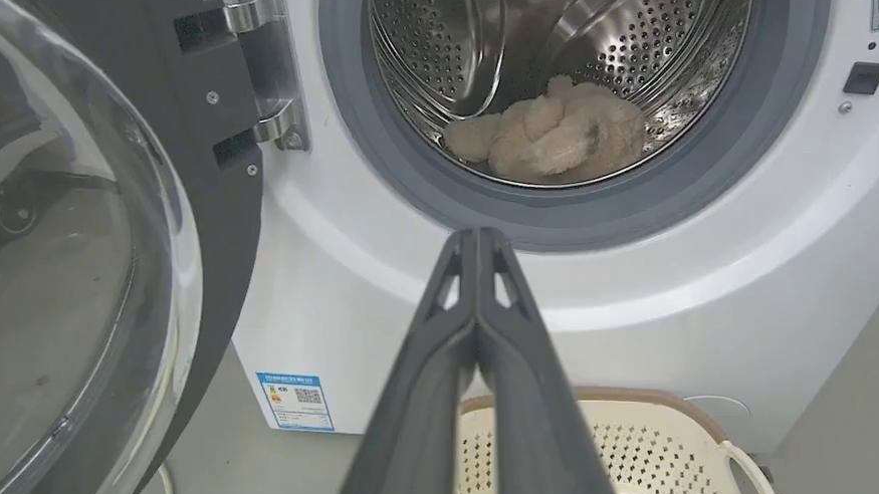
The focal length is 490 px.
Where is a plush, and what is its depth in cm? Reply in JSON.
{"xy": [566, 137], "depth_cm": 50.7}
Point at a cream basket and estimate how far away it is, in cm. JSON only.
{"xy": [664, 450], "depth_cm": 51.6}
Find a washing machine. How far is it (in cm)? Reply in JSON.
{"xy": [182, 48], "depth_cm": 26.9}
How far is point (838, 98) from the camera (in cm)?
33.8
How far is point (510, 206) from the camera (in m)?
0.452
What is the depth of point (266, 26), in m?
0.324
